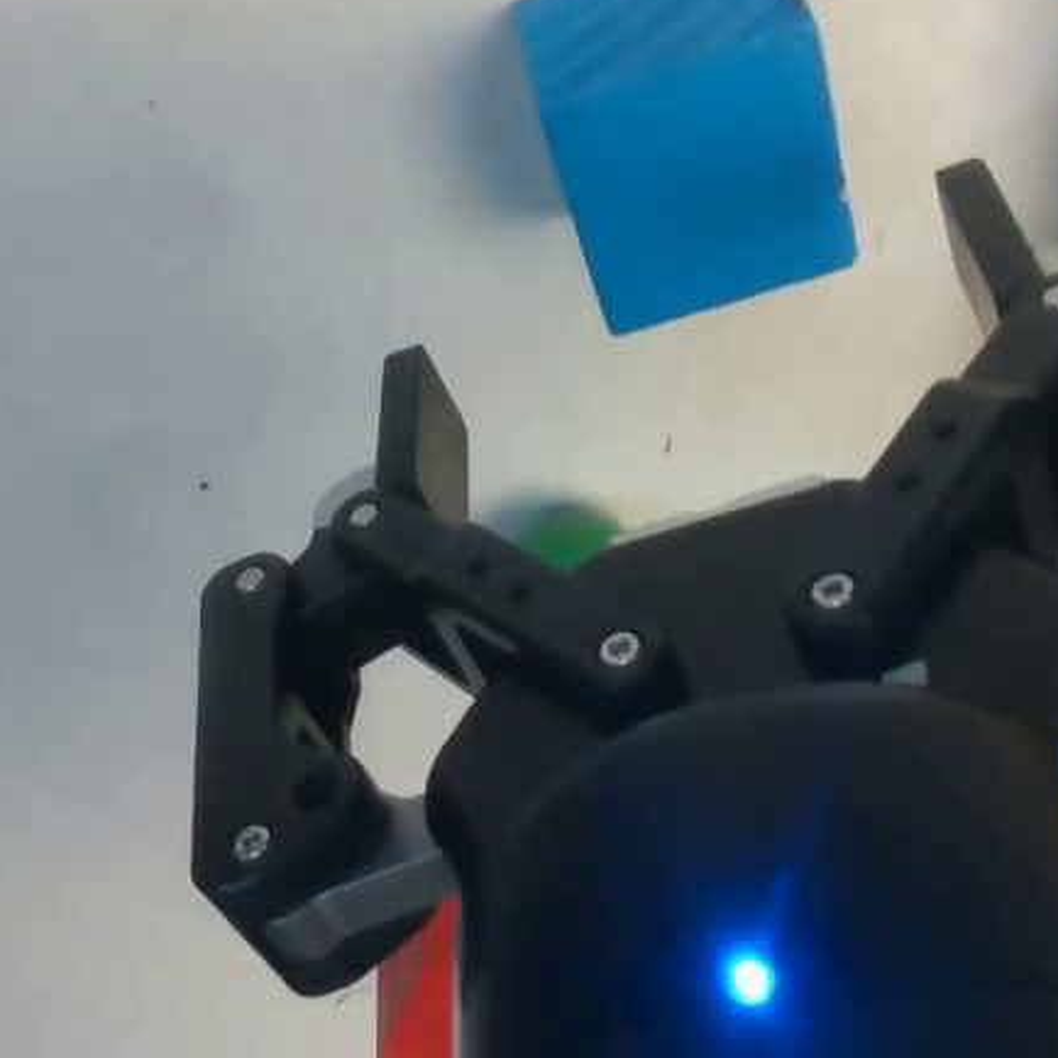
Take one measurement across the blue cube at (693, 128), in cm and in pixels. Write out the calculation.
Physical size ~ 4.9 cm
Endpoints: (558, 173), (830, 84)
Apparent size = sqrt((830 - 558)**2 + (173 - 84)**2) = 286 px
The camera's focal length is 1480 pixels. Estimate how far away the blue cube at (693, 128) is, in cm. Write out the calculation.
Distance from the camera = focal length * physical size / apparent size = 1480 * 4.9 / 286 = 25.4 cm
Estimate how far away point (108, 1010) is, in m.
0.502
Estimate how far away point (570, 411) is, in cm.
35.6
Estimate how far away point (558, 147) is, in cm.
26.0
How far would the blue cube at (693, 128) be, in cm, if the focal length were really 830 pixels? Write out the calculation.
Distance from the camera = focal length * physical size / apparent size = 830 * 4.9 / 286 = 14.2 cm
